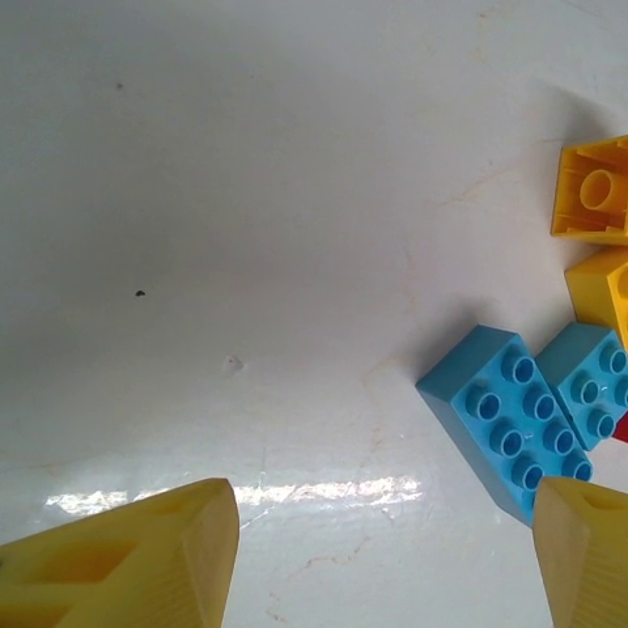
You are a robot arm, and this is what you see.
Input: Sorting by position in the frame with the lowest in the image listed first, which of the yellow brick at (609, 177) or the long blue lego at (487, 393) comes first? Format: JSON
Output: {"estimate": "the long blue lego"}
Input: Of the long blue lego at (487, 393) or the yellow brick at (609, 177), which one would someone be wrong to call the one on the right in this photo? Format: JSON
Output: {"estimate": "the long blue lego"}
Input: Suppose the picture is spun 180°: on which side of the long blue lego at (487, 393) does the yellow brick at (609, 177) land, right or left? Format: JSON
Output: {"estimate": "left"}
